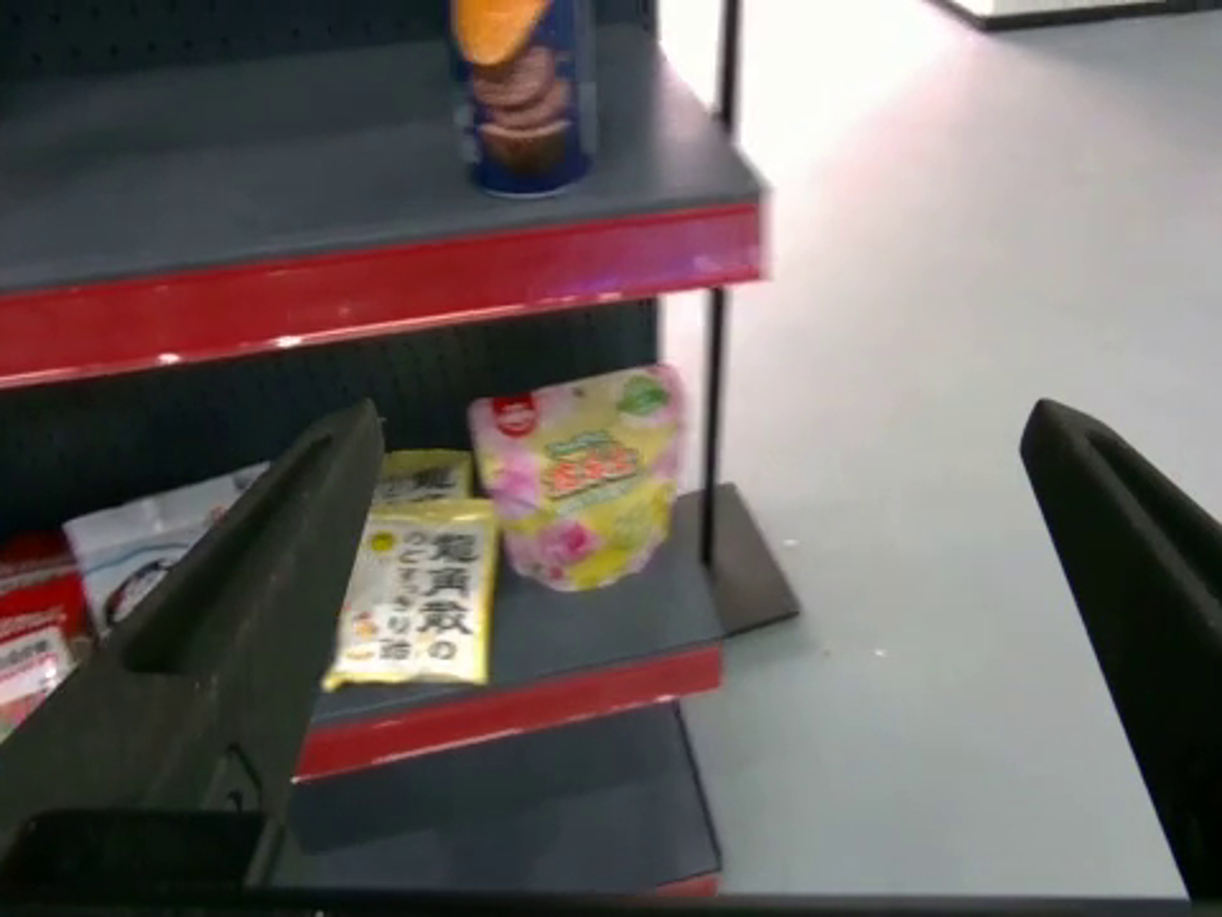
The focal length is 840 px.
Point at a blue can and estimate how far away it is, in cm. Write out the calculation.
Pixel: (525, 110)
Edges: (459, 98), (594, 98)
Size in pixels = 594 - 459 = 135 px
True size: about 6.6 cm
Depth = focal length * true size / size in pixels = 840 * 6.6 / 135 = 41.1 cm
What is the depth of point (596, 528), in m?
0.745
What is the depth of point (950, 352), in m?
1.992
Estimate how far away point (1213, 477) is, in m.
1.722
